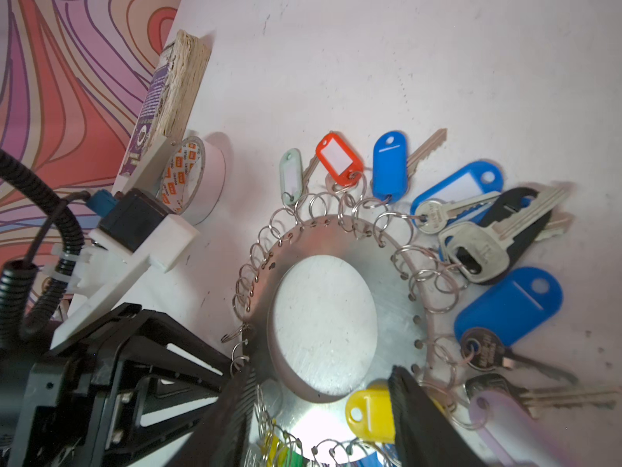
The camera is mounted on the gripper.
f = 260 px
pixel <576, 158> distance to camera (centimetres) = 11.7
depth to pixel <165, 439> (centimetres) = 16.0
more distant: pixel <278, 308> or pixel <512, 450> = pixel <278, 308>
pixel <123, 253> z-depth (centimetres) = 15.6
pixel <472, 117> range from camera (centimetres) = 14.7
